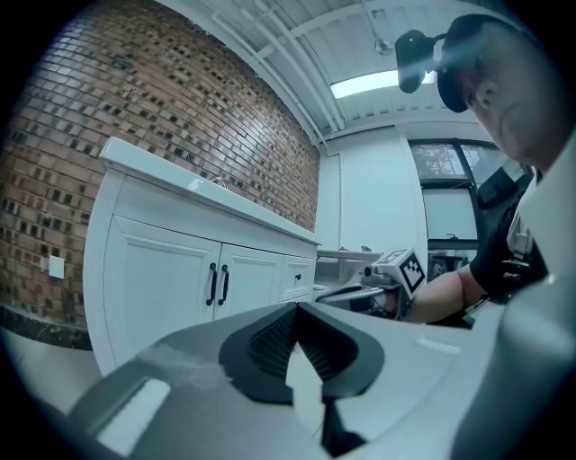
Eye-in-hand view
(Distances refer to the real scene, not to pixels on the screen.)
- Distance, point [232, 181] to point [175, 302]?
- 80.6 centimetres
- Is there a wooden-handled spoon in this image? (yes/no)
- no
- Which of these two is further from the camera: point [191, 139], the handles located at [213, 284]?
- point [191, 139]
